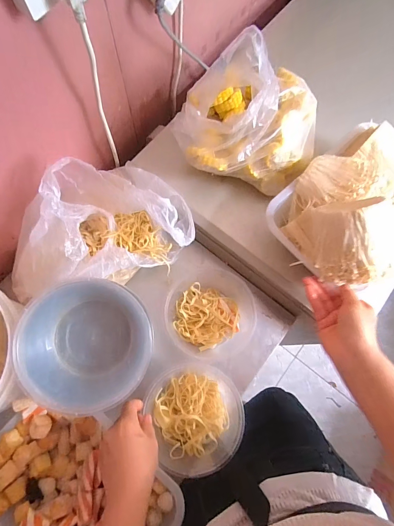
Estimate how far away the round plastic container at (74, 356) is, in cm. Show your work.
Edges: (12, 347), (152, 347)
Actual size ~ 19.3 cm
Size in the image = 152 - 12 = 140 px
Focal length ~ 310 px
Distance = focal length * actual size / size in the image = 310 * 19.3 / 140 = 42.7 cm
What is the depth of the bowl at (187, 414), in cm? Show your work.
Edges: (194, 363), (194, 477)
Actual size ~ 19.0 cm
Size in the image = 477 - 363 = 114 px
Distance = focal length * actual size / size in the image = 310 * 19.0 / 114 = 51.7 cm
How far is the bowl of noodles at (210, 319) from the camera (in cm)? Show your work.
Edges: (165, 313), (256, 313)
Actual size ~ 17.1 cm
Size in the image = 256 - 165 = 91 px
Distance = focal length * actual size / size in the image = 310 * 17.1 / 91 = 58.3 cm
